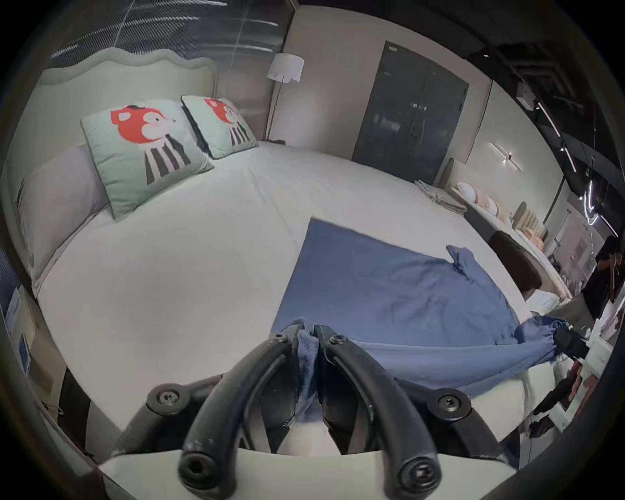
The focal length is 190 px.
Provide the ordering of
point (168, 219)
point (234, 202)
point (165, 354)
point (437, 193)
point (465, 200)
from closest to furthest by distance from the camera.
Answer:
1. point (165, 354)
2. point (168, 219)
3. point (234, 202)
4. point (437, 193)
5. point (465, 200)

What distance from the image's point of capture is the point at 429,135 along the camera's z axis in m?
2.108

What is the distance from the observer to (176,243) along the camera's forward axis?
298 mm

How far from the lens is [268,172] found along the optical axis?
0.655 metres

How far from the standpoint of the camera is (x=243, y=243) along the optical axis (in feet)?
1.113

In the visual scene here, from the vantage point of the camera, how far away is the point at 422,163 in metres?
2.416

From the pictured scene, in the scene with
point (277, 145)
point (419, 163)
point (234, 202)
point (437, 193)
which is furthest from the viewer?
point (419, 163)

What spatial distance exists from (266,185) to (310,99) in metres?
2.423

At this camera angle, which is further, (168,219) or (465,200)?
(465,200)

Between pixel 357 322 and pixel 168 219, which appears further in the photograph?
pixel 168 219

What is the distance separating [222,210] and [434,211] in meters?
0.931

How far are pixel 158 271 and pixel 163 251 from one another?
0.167 ft

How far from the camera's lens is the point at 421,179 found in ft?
8.459

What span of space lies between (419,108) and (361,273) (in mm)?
3003

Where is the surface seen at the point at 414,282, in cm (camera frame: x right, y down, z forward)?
(21.8, 7.0, 35.5)

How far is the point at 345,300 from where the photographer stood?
290mm

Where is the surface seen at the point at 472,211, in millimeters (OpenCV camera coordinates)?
(2002, -483, 1732)

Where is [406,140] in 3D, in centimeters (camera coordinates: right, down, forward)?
(141.1, -165.3, 224.1)

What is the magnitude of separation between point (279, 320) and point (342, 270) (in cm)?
15.3

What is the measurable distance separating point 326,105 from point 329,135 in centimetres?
45.6

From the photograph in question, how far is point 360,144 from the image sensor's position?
2408 millimetres

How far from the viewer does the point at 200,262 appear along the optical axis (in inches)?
11.13

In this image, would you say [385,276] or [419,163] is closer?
[385,276]
